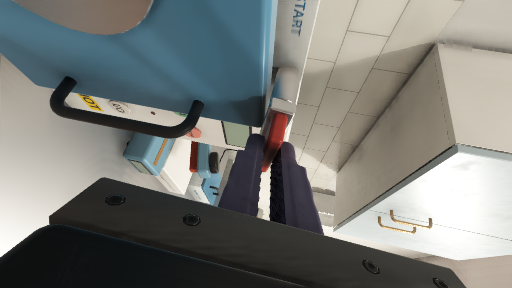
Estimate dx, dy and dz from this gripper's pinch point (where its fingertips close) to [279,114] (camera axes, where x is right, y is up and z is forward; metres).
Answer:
(0.006, 0.025, -0.023)

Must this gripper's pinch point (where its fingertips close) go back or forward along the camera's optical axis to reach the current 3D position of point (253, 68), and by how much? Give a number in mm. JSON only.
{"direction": "back", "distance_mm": 36}

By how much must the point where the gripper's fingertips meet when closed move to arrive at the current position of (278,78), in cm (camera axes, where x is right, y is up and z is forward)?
(0.7, 5.3, -0.7)

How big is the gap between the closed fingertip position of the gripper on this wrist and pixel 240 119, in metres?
0.037

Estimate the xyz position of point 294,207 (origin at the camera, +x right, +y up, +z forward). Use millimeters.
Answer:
(16, -26, 104)

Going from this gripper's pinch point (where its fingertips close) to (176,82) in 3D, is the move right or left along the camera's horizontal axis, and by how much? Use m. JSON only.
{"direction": "left", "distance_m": 0.065}

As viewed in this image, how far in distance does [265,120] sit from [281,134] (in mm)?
24

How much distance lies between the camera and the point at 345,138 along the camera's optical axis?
3.268 ft

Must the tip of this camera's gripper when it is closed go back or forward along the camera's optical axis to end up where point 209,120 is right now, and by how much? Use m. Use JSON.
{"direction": "forward", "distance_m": 0.085}

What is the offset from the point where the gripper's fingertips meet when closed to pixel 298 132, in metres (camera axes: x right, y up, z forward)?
(0.167, 0.054, 0.848)

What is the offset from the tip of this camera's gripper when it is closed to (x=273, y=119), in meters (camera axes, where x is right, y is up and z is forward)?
(0.003, 0.022, -0.025)

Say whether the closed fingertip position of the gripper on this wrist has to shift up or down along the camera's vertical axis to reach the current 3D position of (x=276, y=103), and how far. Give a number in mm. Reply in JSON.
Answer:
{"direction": "up", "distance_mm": 33}

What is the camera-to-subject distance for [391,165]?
2.219ft

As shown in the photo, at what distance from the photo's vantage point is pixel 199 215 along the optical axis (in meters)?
0.069

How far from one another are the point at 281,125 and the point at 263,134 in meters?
0.035

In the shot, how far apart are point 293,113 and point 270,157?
34 mm

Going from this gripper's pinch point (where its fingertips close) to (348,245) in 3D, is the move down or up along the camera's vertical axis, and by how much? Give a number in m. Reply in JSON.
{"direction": "down", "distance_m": 0.024}

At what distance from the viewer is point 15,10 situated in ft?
0.496

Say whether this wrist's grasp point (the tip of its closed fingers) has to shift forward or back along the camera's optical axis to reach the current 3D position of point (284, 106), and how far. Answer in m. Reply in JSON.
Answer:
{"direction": "back", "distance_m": 0.022}

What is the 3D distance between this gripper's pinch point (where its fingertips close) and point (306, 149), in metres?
0.979
